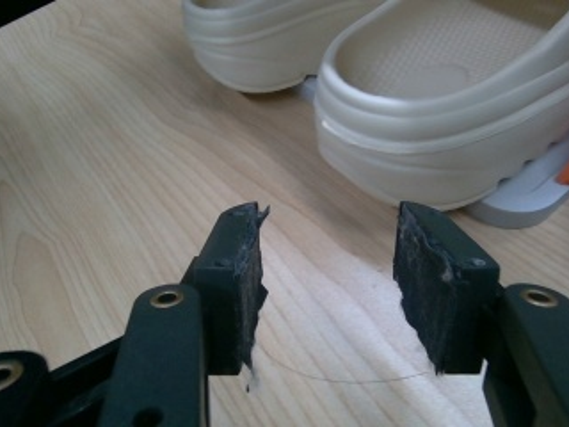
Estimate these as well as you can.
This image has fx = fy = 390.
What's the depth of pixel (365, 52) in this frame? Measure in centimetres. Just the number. 17.2
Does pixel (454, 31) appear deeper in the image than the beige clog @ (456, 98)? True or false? True.
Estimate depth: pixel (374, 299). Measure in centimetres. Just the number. 16.2
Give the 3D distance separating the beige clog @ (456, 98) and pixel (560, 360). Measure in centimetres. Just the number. 9.5
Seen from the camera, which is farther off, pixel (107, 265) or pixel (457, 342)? pixel (107, 265)
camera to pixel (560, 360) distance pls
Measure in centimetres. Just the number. 5.3
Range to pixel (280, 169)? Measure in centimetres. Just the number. 21.7
